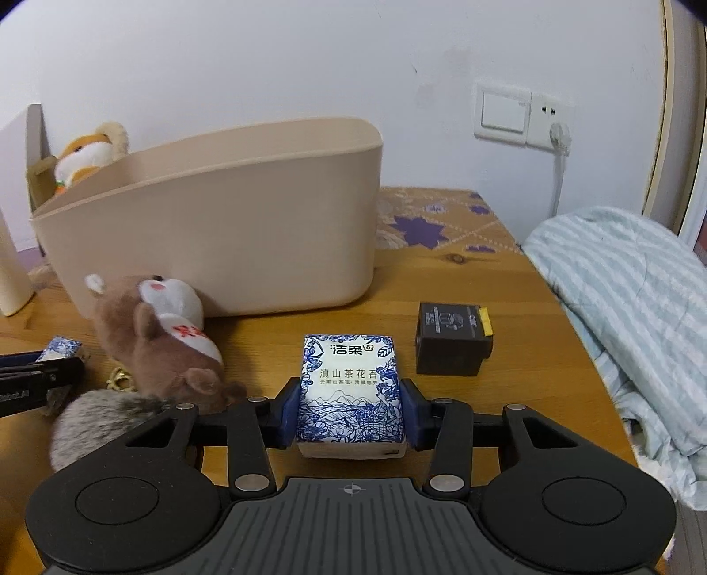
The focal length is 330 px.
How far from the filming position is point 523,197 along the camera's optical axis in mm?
468

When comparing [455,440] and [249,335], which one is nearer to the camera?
[455,440]

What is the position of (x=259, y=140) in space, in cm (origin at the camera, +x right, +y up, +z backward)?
(-10.2, 19.0, -32.5)

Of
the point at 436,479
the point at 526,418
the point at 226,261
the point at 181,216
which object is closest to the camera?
the point at 436,479

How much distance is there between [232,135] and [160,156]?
96 millimetres

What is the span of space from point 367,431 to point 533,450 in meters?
0.069

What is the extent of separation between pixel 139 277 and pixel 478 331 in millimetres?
210

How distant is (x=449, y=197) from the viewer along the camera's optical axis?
438 mm

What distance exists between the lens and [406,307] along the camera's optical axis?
0.828 feet

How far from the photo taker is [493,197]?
47.4cm

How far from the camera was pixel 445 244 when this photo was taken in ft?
1.083

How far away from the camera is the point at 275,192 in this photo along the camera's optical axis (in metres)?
0.172

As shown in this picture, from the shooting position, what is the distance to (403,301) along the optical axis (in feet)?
0.845

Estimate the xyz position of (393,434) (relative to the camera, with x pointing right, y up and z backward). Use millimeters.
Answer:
(16, -47, -120)

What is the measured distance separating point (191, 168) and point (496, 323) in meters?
0.361

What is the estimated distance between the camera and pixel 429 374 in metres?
0.200

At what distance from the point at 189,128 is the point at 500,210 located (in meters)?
0.517

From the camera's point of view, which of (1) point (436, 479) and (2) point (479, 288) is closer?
(1) point (436, 479)

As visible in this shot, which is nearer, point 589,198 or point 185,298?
point 185,298

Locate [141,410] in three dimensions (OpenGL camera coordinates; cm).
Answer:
(-10.2, -4.9, -13.4)

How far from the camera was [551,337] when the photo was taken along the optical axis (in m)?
0.219

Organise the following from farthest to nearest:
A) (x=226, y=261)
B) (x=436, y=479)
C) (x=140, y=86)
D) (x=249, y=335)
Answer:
(x=140, y=86)
(x=249, y=335)
(x=226, y=261)
(x=436, y=479)
